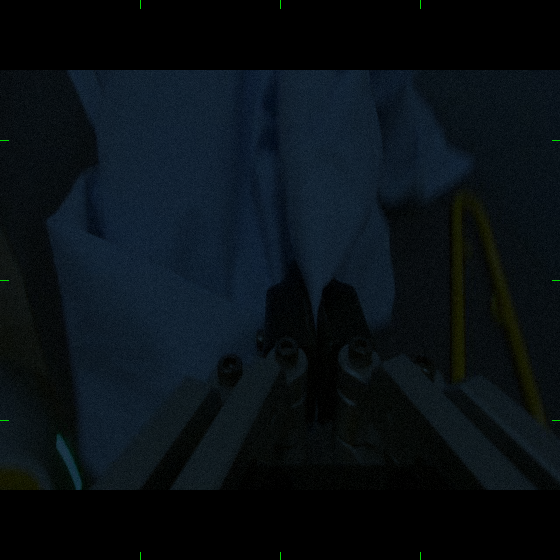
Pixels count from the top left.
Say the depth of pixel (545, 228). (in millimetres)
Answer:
roughly 445 mm
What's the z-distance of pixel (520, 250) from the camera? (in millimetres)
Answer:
roughly 412 mm
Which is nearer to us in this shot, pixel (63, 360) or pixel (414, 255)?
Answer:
pixel (63, 360)
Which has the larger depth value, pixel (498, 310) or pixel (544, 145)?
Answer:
pixel (544, 145)
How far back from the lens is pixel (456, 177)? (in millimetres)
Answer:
roughly 368 mm
